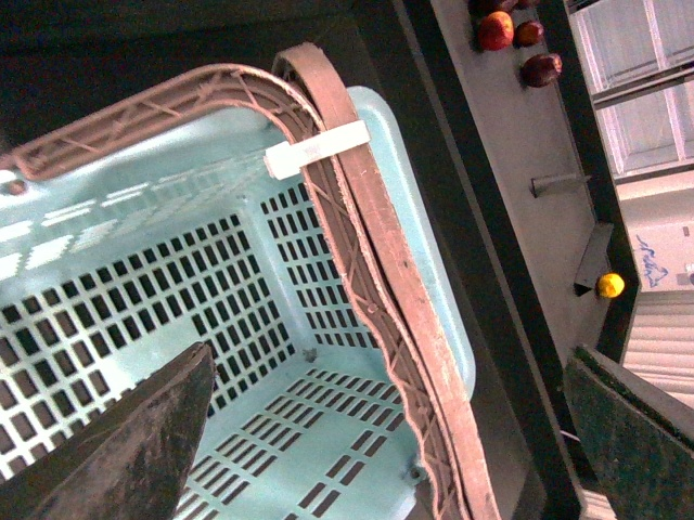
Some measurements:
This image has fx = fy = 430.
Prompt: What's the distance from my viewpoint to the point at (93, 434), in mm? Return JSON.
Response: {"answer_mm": 69}

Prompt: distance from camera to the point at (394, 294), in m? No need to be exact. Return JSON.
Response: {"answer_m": 0.16}

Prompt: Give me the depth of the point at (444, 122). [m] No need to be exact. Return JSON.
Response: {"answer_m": 0.63}

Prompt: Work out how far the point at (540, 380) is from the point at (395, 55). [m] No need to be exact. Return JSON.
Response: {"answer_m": 0.61}

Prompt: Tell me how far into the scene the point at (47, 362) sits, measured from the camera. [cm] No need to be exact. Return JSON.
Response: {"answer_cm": 32}

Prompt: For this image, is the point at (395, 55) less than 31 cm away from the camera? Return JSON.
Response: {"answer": false}

